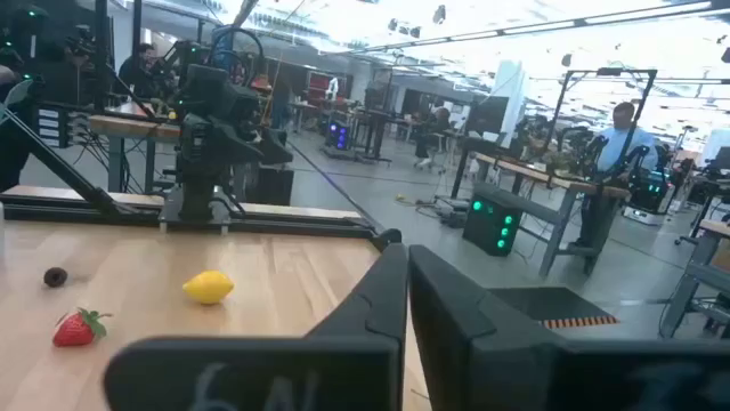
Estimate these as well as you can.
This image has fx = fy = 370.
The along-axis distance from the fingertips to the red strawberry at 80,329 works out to 210 mm.
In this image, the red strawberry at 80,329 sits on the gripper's left.
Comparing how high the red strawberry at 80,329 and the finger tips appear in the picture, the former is lower.
